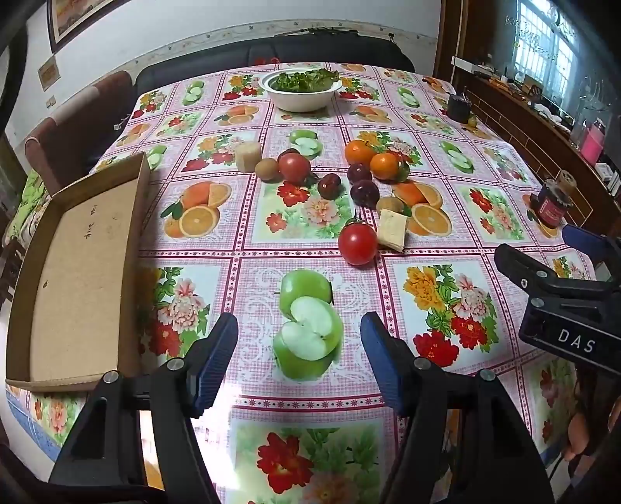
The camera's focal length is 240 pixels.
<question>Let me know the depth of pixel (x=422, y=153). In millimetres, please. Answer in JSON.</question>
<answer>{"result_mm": 297}</answer>
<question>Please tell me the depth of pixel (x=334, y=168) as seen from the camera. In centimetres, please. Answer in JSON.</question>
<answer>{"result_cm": 27.3}</answer>
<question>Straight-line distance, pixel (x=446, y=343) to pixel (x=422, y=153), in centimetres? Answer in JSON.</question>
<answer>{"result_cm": 27.3}</answer>
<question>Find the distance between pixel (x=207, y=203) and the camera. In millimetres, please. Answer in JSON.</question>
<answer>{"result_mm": 244}</answer>
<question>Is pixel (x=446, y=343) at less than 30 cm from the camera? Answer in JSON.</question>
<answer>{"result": true}</answer>
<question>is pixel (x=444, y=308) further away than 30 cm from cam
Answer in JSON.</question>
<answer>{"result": false}</answer>
